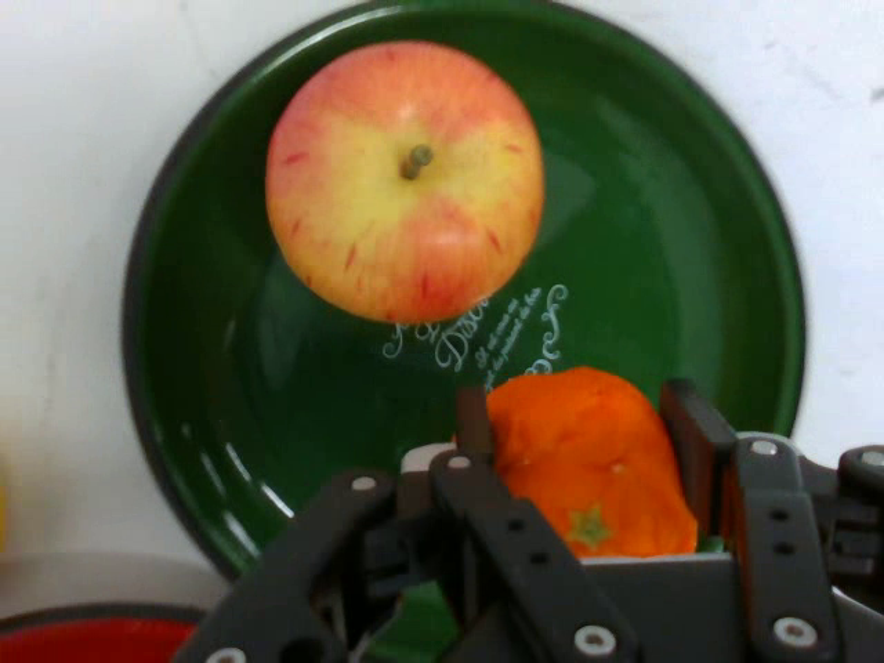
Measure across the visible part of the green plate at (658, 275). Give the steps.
True size: about 21.5 cm
Opposite edges: (123, 334), (761, 170)
Size in pixels = sqrt((761 - 123)^2 + (334 - 170)^2) = 659 px
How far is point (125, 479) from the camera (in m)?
0.288
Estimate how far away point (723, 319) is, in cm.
29.8
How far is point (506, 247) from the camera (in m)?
0.238
